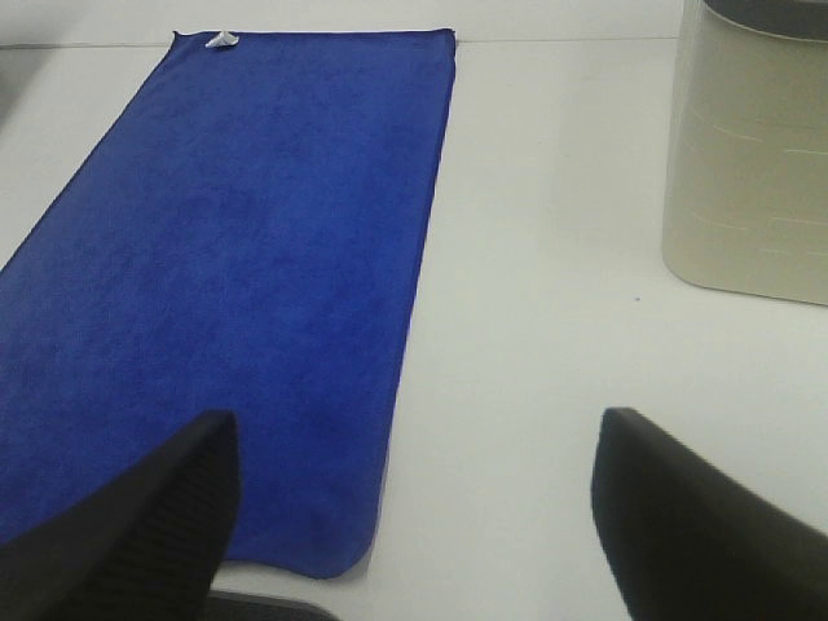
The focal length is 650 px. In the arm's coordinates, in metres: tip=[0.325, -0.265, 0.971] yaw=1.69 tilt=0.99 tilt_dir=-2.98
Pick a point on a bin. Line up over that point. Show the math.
Bin: pixel (751, 155)
Going straight down, the gripper lands: below the image
Gap right in the image ~ 0.181 m
Gap up in the image ~ 0.222 m
Image right, in the arm's axes = (cos(yaw), sin(yaw)) = (cos(1.69), sin(1.69)) = (-0.119, 0.993)
Image up, in the arm's axes = (-sin(yaw), cos(yaw)) = (-0.993, -0.119)
Move = gap right * image right + gap up * image up = 0.181 * (-0.119, 0.993) + 0.222 * (-0.993, -0.119) = (-0.242, 0.153) m
Goal = tip + move = (0.325, -0.265) + (-0.242, 0.153) = (0.083, -0.112) m
Length of the move = sqrt((-0.242)**2 + 0.153**2) = 0.286 m
Lined up already (within 0.02 m)? 0.286 >= 0.02, so no
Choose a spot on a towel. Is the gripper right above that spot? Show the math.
Towel: pixel (234, 272)
Going straight down, the gripper lands: below the image
Gap right in the image ~ -0.150 m
Gap up in the image ~ 0.259 m
Image right, in the arm's axes = (cos(yaw), sin(yaw)) = (cos(1.69), sin(1.69)) = (-0.119, 0.993)
Image up, in the arm's axes = (-sin(yaw), cos(yaw)) = (-0.993, -0.119)
Move = gap right * image right + gap up * image up = -0.150 * (-0.119, 0.993) + 0.259 * (-0.993, -0.119) = (-0.239, -0.180) m
Goal = tip + move = (0.325, -0.265) + (-0.239, -0.180) = (0.086, -0.445) m
Length of the move = sqrt((-0.239)**2 + (-0.180)**2) = 0.299 m
Lined up (within 0.02 m)? 0.299 >= 0.02, so no
